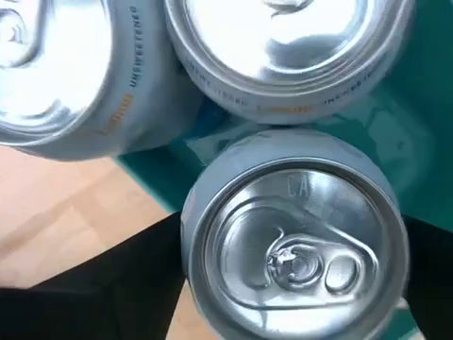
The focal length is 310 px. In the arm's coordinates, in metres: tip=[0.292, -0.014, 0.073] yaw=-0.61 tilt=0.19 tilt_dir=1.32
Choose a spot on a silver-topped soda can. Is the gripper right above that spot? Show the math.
Silver-topped soda can: at (291, 250)
Where the gripper would land: (287, 225)
Gap right in the image: about 0.000 m
Gap up in the image: about 0.006 m, ignoring height (the point only appears below the landing spot because of the viewpoint)
Image right, in the arm's axes = (cos(yaw), sin(yaw)) = (cos(-0.61), sin(-0.61)) = (0.820, -0.573)
Image up, in the arm's axes = (-sin(yaw), cos(yaw)) = (0.573, 0.820)
Move = gap right * image right + gap up * image up = 0.000 * (0.820, -0.573) + 0.006 * (0.573, 0.820) = (0.003, 0.005) m
Target = tip + move = (0.292, -0.014) + (0.003, 0.005) = (0.295, -0.009) m
Length of the move = sqrt(0.003^2 + 0.005^2) = 0.006 m
Lined up (within 0.02 m)? 0.006 < 0.02, so yes
